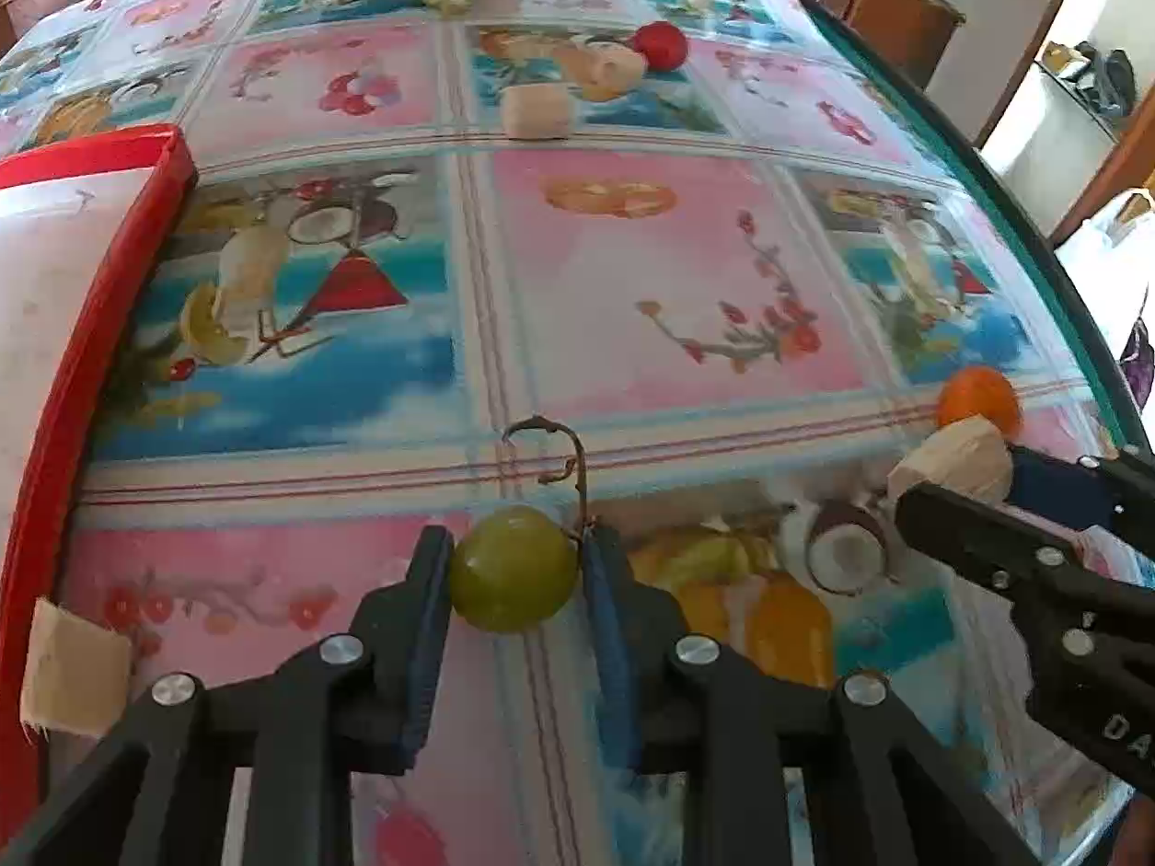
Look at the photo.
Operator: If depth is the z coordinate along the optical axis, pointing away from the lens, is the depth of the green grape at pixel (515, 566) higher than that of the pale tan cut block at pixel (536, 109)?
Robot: no
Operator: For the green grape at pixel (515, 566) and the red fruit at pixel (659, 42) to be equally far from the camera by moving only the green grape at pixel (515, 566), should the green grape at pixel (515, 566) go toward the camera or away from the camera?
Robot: away from the camera
